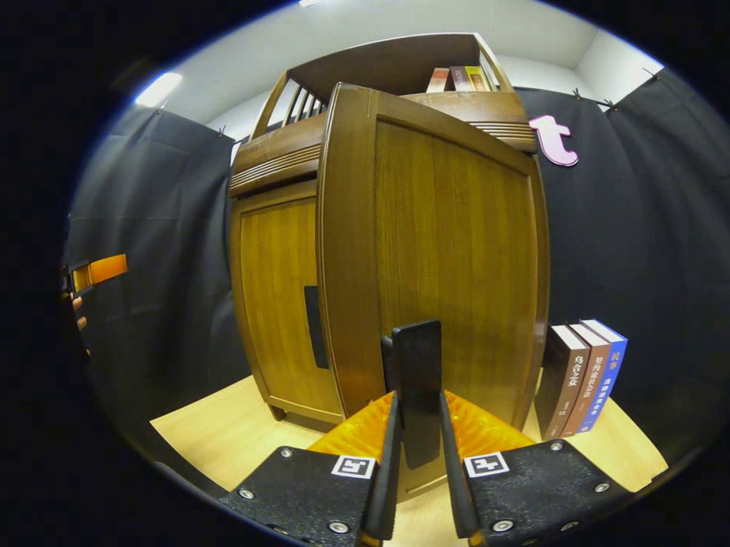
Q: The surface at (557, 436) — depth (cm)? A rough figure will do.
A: Close to 28 centimeters.
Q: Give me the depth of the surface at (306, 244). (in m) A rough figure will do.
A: Looks like 0.39 meters.
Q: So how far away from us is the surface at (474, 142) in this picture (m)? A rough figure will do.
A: It's about 0.19 meters away.
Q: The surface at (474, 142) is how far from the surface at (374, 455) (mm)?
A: Somewhere around 280 millimeters.
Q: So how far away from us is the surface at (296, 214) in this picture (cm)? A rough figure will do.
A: It's about 39 centimeters away.
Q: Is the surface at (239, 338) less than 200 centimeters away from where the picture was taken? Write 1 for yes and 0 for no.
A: 1
